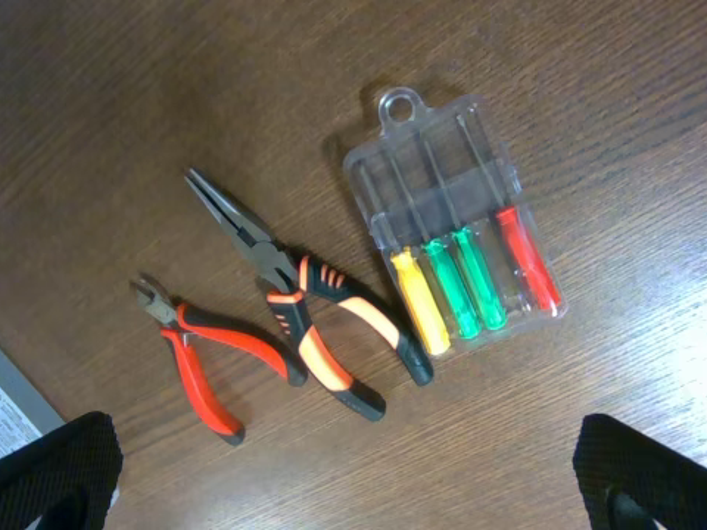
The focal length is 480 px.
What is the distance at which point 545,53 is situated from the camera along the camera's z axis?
8.67 inches

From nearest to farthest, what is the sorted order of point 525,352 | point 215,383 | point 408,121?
point 408,121
point 525,352
point 215,383

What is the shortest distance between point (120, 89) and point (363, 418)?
0.750 ft

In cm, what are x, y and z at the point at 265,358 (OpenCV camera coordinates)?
(-4.9, 5.2, 26.6)

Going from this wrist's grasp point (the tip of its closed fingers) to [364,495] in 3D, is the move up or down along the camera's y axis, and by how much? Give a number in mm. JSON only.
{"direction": "down", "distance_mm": 105}

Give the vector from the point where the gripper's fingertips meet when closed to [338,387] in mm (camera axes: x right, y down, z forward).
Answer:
(-7, 32, 162)

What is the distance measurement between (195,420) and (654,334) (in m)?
0.26

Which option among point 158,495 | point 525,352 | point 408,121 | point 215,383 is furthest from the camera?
point 158,495

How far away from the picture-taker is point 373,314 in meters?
0.24

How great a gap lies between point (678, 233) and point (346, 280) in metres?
0.16

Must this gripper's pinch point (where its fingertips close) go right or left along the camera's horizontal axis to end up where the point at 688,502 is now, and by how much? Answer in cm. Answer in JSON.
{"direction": "right", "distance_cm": 4.8}

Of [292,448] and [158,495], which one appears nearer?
[292,448]

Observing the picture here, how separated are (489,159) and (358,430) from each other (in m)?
0.17

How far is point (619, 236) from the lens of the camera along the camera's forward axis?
234 mm

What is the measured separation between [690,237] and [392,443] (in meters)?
0.19

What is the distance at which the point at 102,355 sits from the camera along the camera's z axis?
0.30m

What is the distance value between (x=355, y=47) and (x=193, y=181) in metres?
0.11

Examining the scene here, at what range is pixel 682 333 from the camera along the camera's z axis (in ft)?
0.79

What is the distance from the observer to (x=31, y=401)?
30.6 cm

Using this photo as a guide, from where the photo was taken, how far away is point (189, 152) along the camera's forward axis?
258mm

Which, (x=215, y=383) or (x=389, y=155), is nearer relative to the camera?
(x=389, y=155)

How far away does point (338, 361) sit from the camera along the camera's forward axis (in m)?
0.27

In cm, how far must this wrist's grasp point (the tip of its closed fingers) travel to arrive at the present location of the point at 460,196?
15.8

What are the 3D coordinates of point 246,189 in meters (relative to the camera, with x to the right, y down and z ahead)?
(-0.058, -0.041, 0.257)

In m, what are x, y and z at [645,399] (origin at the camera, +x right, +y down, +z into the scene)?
(0.152, 0.070, 0.250)

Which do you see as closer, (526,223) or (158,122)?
(526,223)

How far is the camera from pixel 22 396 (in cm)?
30.3
